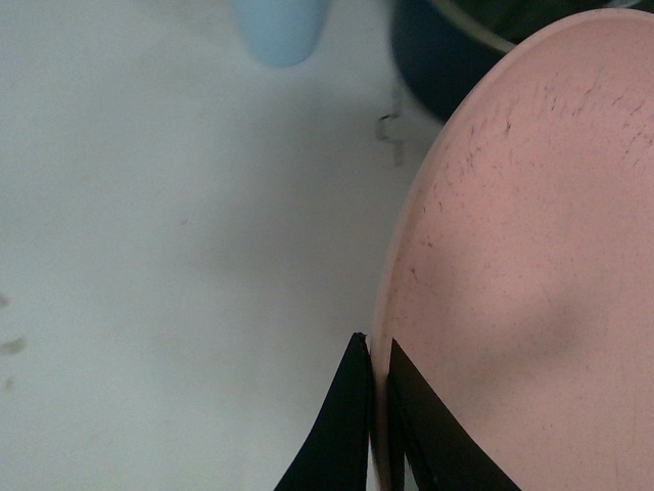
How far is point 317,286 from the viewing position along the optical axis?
258mm

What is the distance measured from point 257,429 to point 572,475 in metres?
0.161

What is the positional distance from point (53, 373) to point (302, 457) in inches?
9.51

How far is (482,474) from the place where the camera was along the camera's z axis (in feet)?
0.200

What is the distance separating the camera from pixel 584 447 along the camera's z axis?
144 millimetres

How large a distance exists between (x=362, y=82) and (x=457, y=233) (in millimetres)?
209

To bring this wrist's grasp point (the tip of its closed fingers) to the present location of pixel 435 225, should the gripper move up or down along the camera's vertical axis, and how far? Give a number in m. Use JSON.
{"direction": "up", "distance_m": 0.029}

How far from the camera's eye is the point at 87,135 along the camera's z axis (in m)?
0.280

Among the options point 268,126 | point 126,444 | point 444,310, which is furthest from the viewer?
point 268,126

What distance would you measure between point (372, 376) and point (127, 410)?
0.686ft

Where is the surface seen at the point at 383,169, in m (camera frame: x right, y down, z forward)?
(0.039, -0.057, 0.281)

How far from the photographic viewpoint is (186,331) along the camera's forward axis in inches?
9.81

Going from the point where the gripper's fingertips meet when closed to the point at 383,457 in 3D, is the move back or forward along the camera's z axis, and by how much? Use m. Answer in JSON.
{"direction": "back", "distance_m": 0.018}

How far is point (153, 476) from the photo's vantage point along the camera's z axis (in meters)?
0.229

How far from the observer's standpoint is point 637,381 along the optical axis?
15.5 centimetres

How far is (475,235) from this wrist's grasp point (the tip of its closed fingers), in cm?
5.5

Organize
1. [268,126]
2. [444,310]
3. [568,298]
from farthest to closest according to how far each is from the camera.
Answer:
[268,126]
[568,298]
[444,310]

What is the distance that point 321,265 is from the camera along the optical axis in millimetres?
262

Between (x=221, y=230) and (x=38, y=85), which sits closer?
(x=221, y=230)

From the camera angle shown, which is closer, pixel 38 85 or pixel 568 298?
pixel 568 298

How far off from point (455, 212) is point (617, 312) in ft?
0.277

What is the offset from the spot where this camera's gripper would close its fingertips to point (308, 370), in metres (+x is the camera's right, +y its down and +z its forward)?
(-0.020, 0.050, 0.144)

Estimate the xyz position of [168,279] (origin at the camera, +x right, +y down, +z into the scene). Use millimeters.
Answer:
(-100, 18, 257)

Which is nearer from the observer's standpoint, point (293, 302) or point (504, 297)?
point (504, 297)

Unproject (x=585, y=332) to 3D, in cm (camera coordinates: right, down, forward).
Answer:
(9.4, 3.0, 14.8)

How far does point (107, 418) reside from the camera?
9.26 inches

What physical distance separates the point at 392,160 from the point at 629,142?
0.144m
